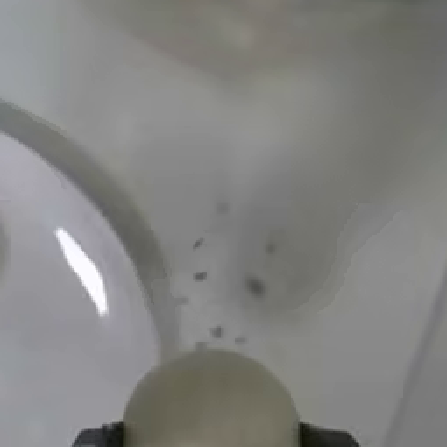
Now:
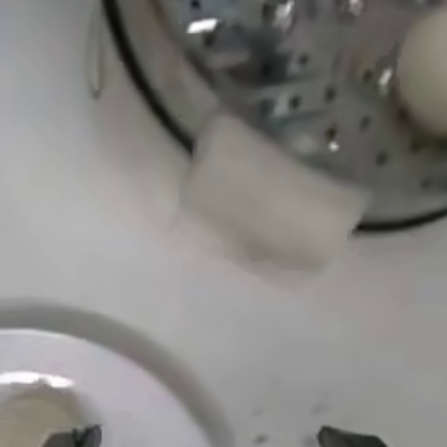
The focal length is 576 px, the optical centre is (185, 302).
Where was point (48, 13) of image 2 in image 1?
out of view
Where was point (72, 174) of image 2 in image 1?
out of view
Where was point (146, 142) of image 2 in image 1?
out of view
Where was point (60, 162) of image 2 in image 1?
out of view
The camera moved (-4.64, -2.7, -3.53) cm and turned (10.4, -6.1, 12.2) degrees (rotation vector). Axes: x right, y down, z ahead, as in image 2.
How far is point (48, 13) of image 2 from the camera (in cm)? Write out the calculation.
In image 1: out of view, so can't triangulate
Depth ≈ 44.4 cm
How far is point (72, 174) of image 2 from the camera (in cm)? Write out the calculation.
In image 1: out of view, so can't triangulate
Depth ≈ 42.8 cm
